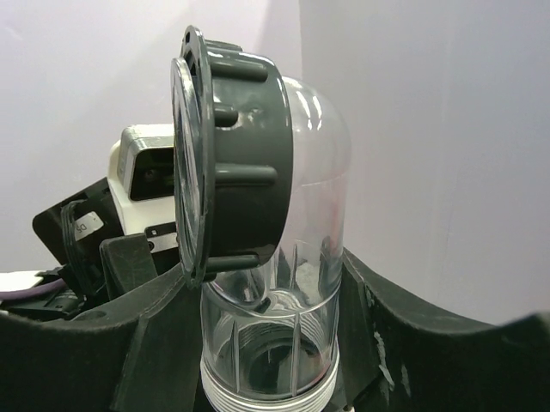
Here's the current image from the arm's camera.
I want the one farther from the camera, the point at x=380, y=185 or the point at x=519, y=29. Tell me briefly.

The point at x=380, y=185.

please estimate depth for the point at x=278, y=64
Report lengths in millimetres. Roughly is fine. Tell me briefly.

Looks like 855 millimetres.

Check whether the point at x=240, y=159 lies at a greater depth than the point at x=458, y=109. True or false?

false

